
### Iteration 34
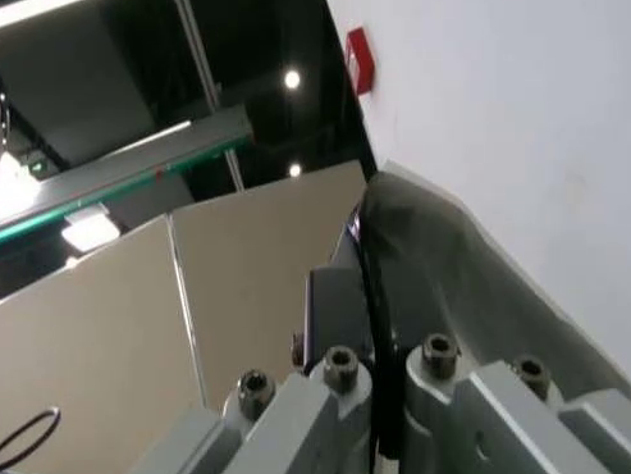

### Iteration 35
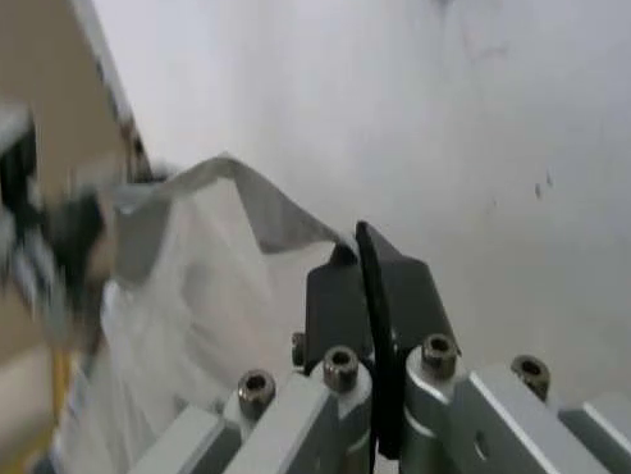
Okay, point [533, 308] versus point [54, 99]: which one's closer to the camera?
Point [533, 308].
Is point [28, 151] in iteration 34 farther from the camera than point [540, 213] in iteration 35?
Yes.
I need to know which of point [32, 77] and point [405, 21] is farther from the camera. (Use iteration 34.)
Point [32, 77].
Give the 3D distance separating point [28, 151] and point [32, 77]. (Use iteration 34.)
0.79 m.
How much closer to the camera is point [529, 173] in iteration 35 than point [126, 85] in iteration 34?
3.73 m.
